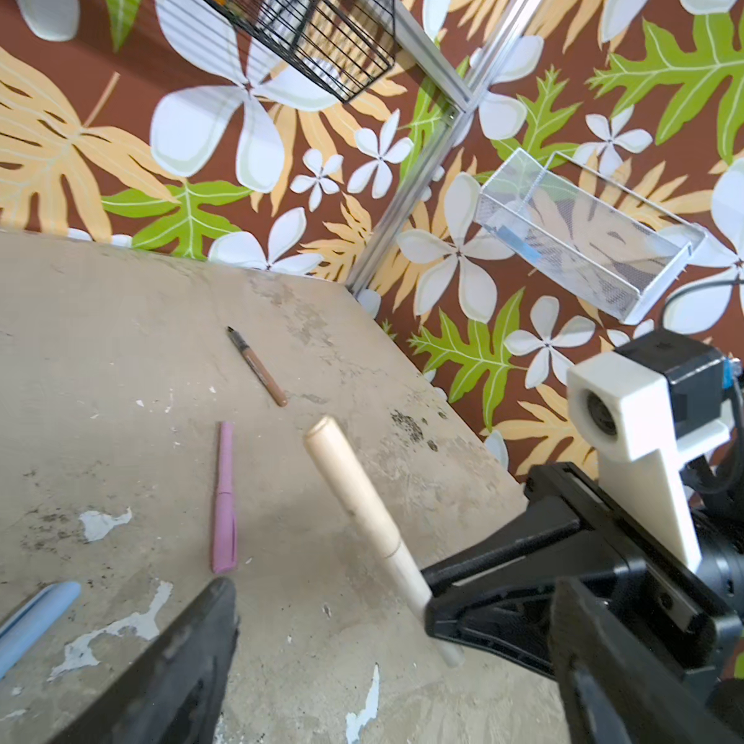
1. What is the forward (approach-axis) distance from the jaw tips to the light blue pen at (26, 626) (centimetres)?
The light blue pen at (26, 626) is 7.5 centimetres ahead.
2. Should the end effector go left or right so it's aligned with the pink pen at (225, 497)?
Left, no doubt.
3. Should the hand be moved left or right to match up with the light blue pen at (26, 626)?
left
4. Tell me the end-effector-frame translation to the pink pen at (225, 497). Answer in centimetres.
The hand-frame displacement from the fingertips to the pink pen at (225, 497) is 12.9 centimetres left, 14.4 centimetres down and 19.1 centimetres forward.
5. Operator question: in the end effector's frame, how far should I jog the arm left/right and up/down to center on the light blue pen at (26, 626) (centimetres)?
To center the light blue pen at (26, 626) on the tool axis, the gripper moves 18.4 centimetres left and 11.7 centimetres down.
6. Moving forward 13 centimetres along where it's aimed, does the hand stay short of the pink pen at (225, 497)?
yes
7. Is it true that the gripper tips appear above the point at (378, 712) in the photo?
Yes.
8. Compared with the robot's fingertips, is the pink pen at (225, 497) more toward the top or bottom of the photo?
The pink pen at (225, 497) is closer to the top edge than the robot's fingertips.
